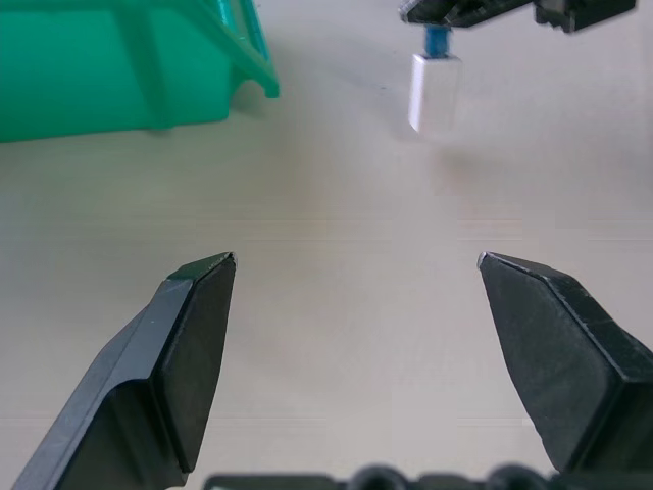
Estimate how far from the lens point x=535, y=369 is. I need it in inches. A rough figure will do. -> roughly 3 in
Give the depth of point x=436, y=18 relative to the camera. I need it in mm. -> roughly 188 mm
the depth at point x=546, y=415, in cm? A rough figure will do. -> roughly 7 cm
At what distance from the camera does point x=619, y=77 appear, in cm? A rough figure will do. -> roughly 26 cm
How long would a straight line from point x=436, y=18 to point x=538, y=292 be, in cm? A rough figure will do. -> roughly 16 cm
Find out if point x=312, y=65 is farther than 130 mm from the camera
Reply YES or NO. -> YES
